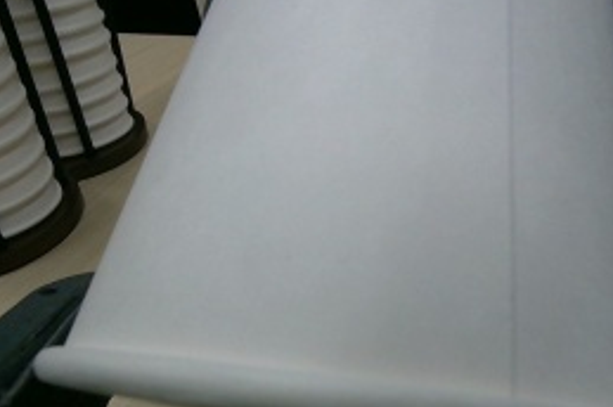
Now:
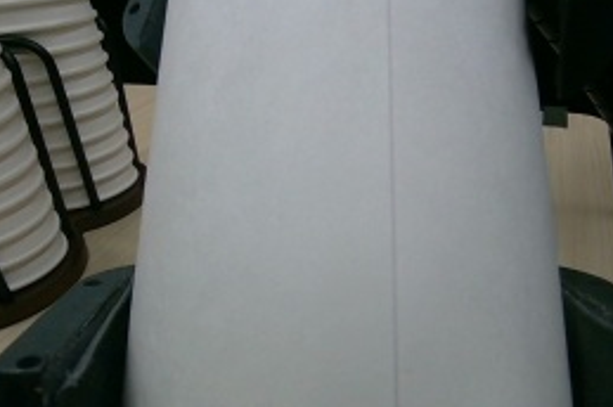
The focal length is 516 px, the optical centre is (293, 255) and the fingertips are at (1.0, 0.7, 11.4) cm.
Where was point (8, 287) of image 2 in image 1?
[1, 234]
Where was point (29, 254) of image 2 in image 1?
[22, 199]
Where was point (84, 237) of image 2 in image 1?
[79, 186]
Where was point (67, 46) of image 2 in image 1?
out of view
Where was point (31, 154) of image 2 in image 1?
[20, 94]
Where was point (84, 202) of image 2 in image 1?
[77, 149]
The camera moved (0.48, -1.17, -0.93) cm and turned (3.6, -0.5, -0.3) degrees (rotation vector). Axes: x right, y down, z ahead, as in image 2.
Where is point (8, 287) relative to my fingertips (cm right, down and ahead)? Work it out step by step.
Match in image 1: (1, 234)
Lens distortion: small
Without the rotation = (1, 234) rotated by (-3.6, 0.5, 0.3) degrees = (7, 265)
Shift in y = 265 - 287 = -22 px
Pixels from centre = 265 - 255 = 10 px
Depth = (focal length * move down - pixels from centre * move ahead) / shift = (516 * (-1.17) - 10 * (-0.93)) / (-22) = (-603.72 - (-9.3)) / (-22) = -594.42 / (-22) = 27.0 cm
Right of the camera = (x - centre x) * depth / focal length = (8 - 293) * 27.0 / 516 = -14.9 cm
Down from the camera = (y - centre y) * depth / focal length = (287 - 255) * 27.0 / 516 = 1.7 cm
From the fingertips = (right, down, depth) - fingertips = (-14.9, 1.7, 27.0) - (1.0, 0.7, 11.4) = (-15.9, 1.0, 15.6) cm
Between the fingers? no
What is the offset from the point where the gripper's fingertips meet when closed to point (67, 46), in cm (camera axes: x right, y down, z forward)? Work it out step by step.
Match in image 1: out of view, so can't triangulate
Estimated depth ≈ 29.3 cm
Right of the camera ≈ -13.0 cm
Down from the camera ≈ -12.0 cm
From the fingertips = (right, down, depth) - fingertips = (-13.0, -12.0, 29.3) - (1.0, 0.7, 11.4) = (-14.0, -12.7, 17.9) cm
Between the fingers? no
